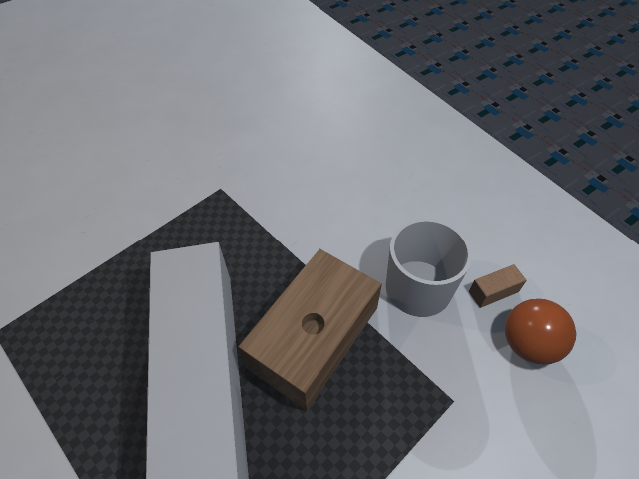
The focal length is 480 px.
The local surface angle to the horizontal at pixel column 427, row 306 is 87 degrees.
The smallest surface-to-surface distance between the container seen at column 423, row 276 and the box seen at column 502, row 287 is 17 mm.
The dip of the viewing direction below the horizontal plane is 54 degrees.
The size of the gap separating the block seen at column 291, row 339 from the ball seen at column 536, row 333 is 130 mm.
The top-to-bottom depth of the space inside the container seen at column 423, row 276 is 74 mm.
